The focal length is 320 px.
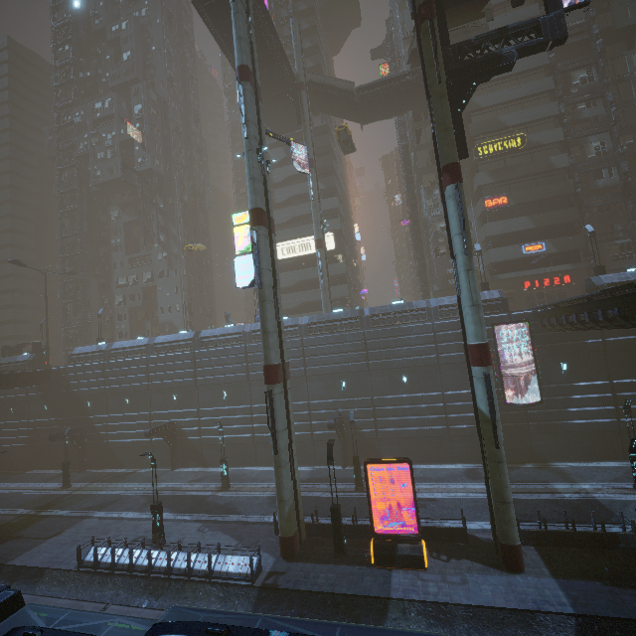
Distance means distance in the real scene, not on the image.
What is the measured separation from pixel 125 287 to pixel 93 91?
126ft

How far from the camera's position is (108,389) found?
118ft

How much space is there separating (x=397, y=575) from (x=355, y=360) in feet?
54.0

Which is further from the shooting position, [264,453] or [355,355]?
[264,453]

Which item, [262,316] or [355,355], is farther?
[355,355]

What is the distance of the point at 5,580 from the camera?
1855cm

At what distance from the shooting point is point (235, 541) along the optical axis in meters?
18.9

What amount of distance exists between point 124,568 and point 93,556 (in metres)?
2.01

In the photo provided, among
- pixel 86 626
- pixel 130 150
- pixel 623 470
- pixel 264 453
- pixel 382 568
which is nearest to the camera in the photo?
pixel 86 626

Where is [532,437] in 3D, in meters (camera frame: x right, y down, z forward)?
(17.03, 9.52, 25.28)

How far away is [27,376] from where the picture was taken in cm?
3619

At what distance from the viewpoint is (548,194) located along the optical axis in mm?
34406

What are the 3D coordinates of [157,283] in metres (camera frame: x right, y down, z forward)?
(-26.46, -5.65, 52.44)

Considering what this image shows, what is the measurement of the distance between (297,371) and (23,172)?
3027 inches

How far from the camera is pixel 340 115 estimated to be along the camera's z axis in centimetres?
4059

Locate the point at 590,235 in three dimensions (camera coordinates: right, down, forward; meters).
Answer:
(23.62, -7.18, 27.53)

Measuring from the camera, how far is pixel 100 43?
59.1 m

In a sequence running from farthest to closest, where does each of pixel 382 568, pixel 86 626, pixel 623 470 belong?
pixel 623 470 → pixel 382 568 → pixel 86 626

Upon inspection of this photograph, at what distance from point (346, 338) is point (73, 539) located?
24.3m

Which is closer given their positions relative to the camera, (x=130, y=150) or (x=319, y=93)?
(x=319, y=93)

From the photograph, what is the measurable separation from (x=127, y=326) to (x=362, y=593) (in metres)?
53.2

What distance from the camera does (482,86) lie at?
37.2 meters

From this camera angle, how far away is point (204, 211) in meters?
60.9
